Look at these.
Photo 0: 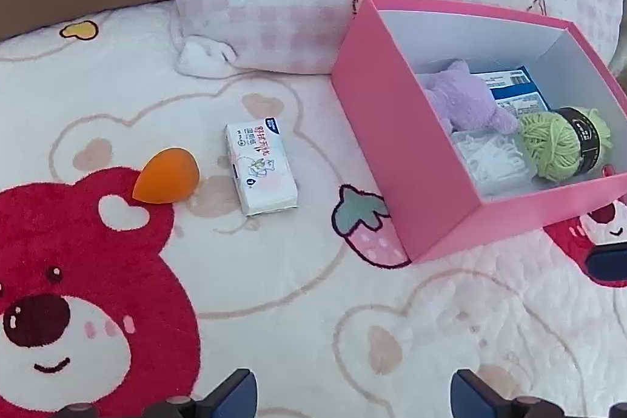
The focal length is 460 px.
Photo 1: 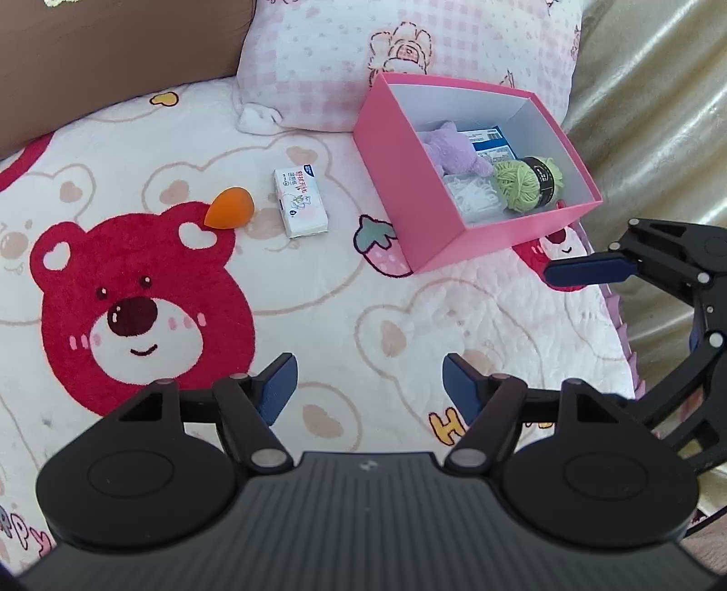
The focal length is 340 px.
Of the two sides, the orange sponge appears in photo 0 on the left.
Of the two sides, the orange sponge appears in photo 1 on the left.
